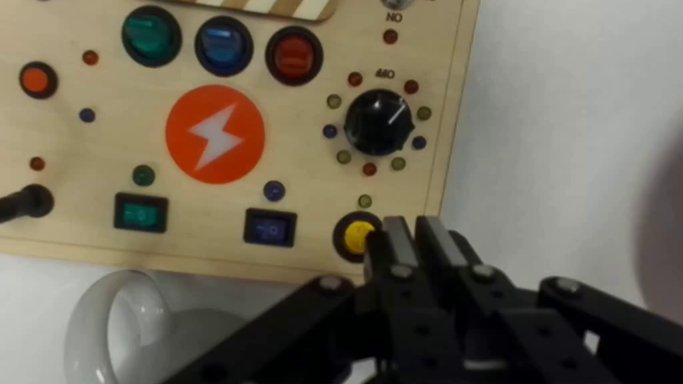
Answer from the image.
The distance between the lens and pixel column 660, row 183 is 24.5 centimeters.
The 3D distance between pixel column 432, row 64 and pixel column 660, row 183 comes to 13.6 centimeters.
Seen from the camera, pixel column 432, row 64 lies at a depth of 19.7 centimeters.
In camera coordinates, pixel column 354, row 258 has a depth of 20.9 centimeters.
The camera depth at pixel column 335, row 186 is 20.3 centimeters.
Of pixel column 135, row 228 and pixel column 615, row 222, the more remote from the camera is pixel column 615, row 222.
The depth of pixel column 341, row 5 is 19.1 centimeters.
Pixel column 341, row 5 lies at a distance from pixel column 135, row 228 of about 12.3 centimeters.
